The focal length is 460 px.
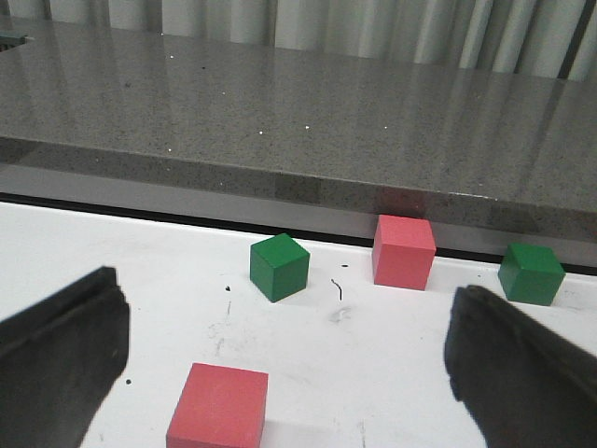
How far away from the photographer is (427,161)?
619 mm

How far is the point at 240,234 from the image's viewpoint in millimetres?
602

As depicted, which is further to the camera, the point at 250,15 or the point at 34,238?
the point at 250,15

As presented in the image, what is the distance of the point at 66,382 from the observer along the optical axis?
0.08 metres

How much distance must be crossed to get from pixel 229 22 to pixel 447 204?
790 millimetres

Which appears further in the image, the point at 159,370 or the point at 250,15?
the point at 250,15

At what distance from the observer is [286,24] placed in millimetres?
1096

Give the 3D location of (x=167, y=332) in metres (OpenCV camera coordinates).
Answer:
(-0.130, 0.128, 0.455)

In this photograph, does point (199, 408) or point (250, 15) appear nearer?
point (199, 408)

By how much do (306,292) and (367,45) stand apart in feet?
2.51

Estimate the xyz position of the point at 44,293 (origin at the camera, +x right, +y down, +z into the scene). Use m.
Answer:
(-0.269, 0.095, 0.487)

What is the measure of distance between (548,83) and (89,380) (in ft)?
3.74

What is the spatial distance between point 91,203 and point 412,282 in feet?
1.42

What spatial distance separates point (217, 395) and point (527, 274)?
0.37 meters

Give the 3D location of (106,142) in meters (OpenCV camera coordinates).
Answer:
(-0.247, -0.078, 0.590)

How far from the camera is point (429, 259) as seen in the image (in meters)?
0.51

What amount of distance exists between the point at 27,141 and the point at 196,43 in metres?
0.58

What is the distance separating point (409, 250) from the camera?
50.8 centimetres

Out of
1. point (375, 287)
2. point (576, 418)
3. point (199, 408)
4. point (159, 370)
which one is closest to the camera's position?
point (576, 418)

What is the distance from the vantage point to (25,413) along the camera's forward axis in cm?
6.9

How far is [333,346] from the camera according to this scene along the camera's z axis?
1.493 feet

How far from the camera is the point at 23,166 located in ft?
1.97

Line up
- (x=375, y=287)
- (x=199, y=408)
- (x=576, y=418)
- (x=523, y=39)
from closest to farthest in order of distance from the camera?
(x=576, y=418)
(x=199, y=408)
(x=375, y=287)
(x=523, y=39)
